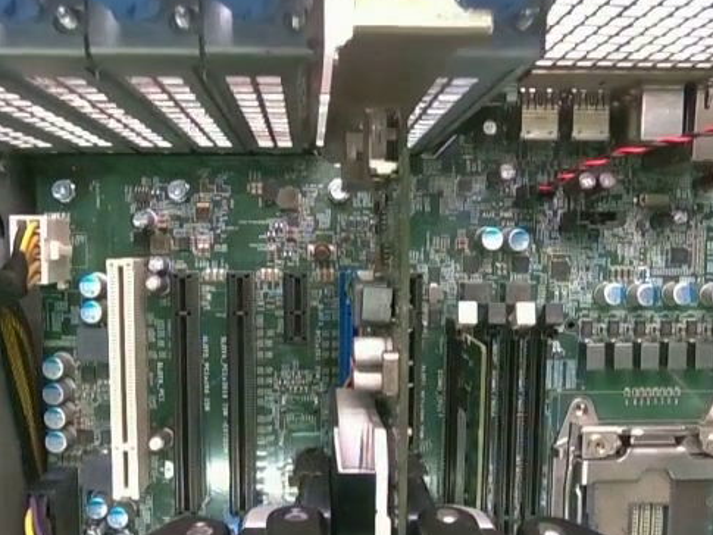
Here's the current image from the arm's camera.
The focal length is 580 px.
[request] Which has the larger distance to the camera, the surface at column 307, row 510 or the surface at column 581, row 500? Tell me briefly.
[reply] The surface at column 581, row 500 is more distant.
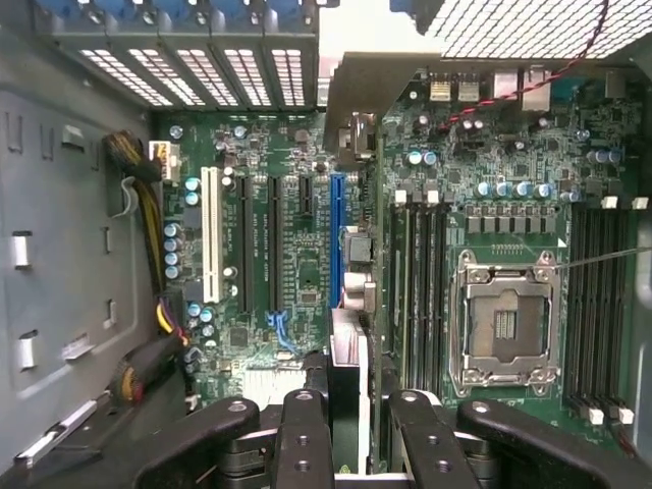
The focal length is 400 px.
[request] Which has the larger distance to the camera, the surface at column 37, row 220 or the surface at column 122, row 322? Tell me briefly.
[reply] The surface at column 122, row 322 is more distant.
